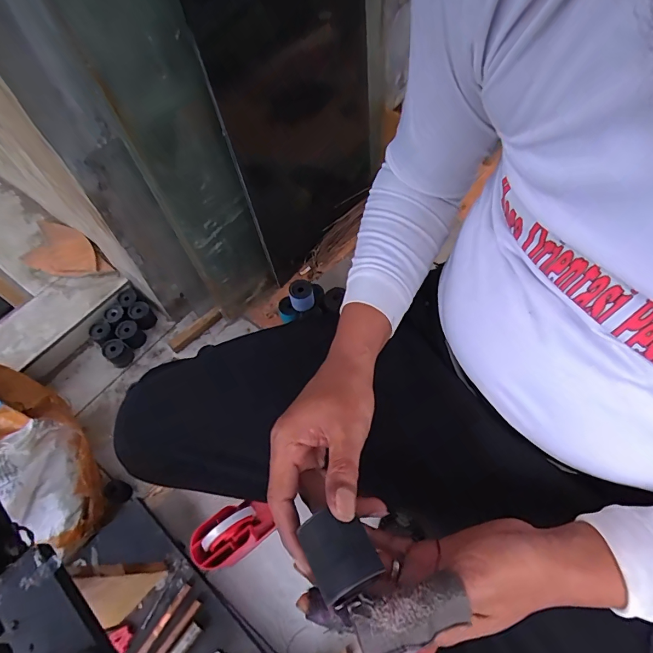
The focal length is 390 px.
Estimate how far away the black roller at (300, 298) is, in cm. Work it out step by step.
Edge pixels: (302, 279), (302, 313)
Actual size ~ 6.5 cm
Size in pixels = 313 - 279 = 34 px
Distance from the camera = focal length * actual size / size in pixels = 390 * 6.5 / 34 = 74.6 cm
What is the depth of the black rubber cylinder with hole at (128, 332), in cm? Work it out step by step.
Edge pixels: (118, 324), (144, 344)
Actual size ~ 7.0 cm
Size in pixels = sqrt((144 - 118)**2 + (344 - 324)**2) = 33 px
Distance from the camera = focal length * actual size / size in pixels = 390 * 7.0 / 33 = 82.7 cm
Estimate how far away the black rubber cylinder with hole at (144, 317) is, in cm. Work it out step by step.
Edge pixels: (132, 304), (154, 326)
Actual size ~ 6.9 cm
Size in pixels = sqrt((154 - 132)**2 + (326 - 304)**2) = 31 px
Distance from the camera = focal length * actual size / size in pixels = 390 * 6.9 / 31 = 86.8 cm
